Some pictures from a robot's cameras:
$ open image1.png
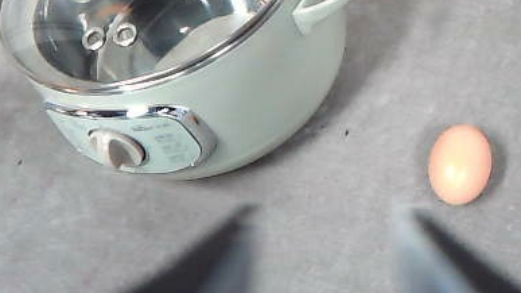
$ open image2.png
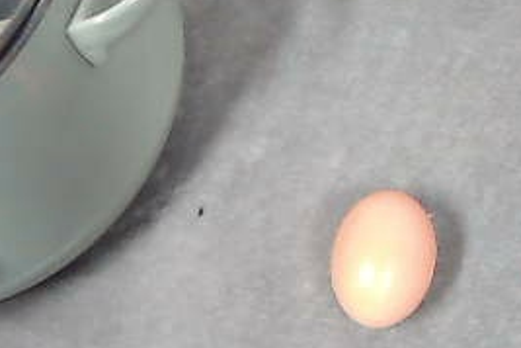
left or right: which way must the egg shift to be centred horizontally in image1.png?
Left.
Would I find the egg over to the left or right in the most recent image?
Right.
